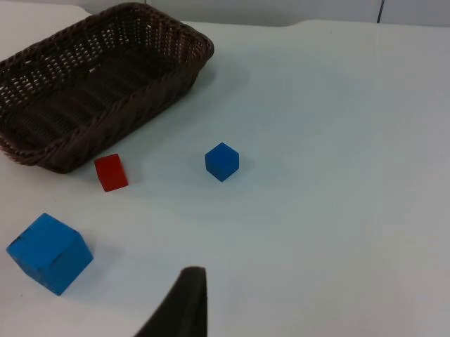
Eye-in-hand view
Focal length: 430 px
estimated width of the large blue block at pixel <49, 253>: 7 centimetres
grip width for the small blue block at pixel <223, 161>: 4 centimetres
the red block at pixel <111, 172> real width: 3 centimetres
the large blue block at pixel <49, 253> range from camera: 40 centimetres
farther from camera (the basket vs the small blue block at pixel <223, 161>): the basket
